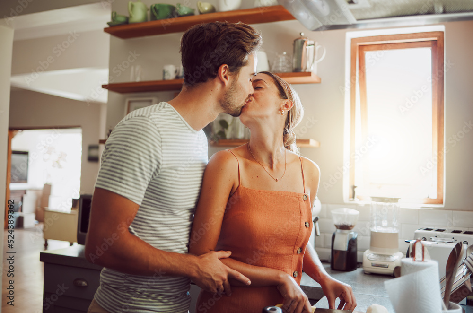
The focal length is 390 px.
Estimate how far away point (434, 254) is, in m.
1.82
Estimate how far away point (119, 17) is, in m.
3.00
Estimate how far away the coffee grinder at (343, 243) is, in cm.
224.2
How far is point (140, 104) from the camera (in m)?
3.13
